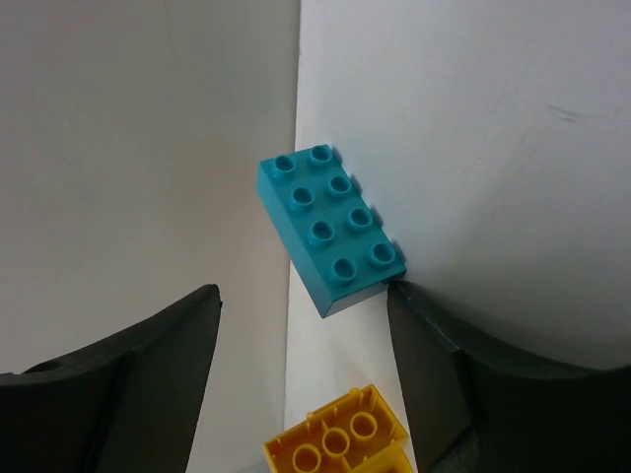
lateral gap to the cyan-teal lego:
0.6 in right
